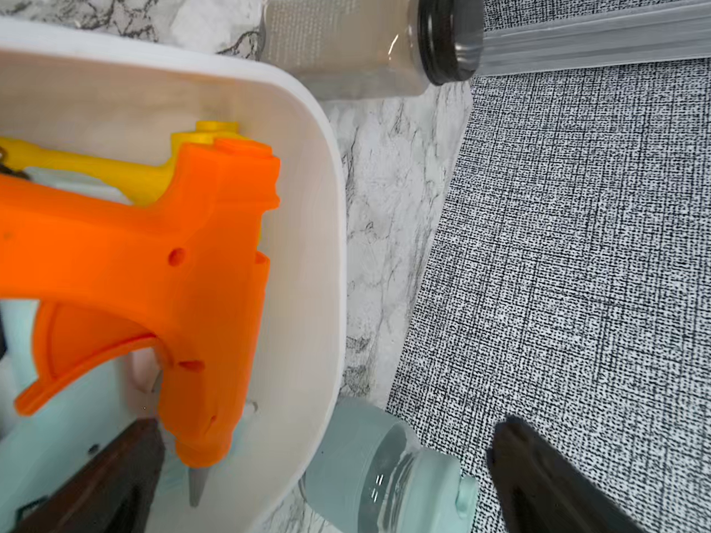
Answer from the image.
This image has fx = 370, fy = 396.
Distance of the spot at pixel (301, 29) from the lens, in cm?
15.8 cm, roughly.
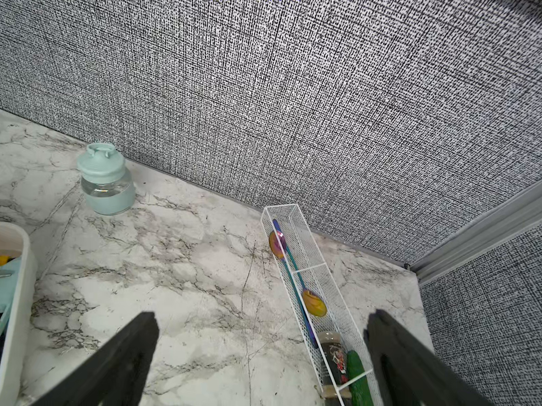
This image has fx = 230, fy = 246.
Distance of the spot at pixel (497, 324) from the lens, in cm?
42.8 cm, roughly.
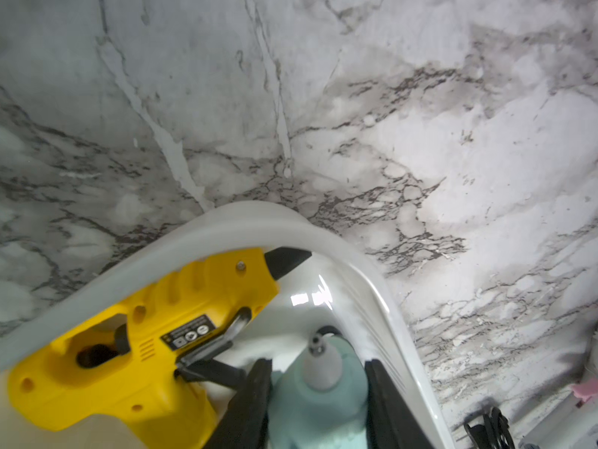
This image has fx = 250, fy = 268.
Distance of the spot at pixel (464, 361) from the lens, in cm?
21.7 cm, roughly.
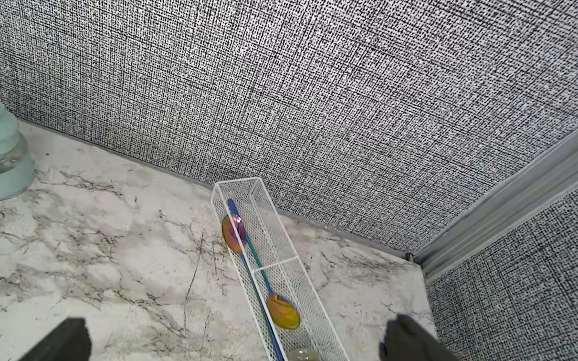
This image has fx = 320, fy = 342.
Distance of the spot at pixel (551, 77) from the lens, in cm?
43.5 cm, roughly.
